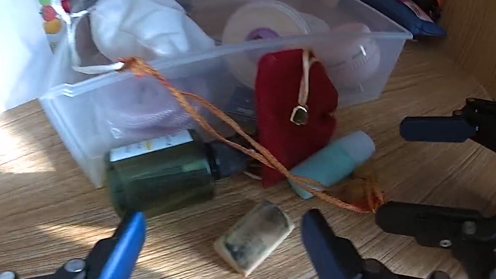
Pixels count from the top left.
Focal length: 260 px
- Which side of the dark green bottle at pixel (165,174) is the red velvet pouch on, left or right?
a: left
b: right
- b
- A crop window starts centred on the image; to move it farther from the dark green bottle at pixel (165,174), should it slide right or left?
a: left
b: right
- b
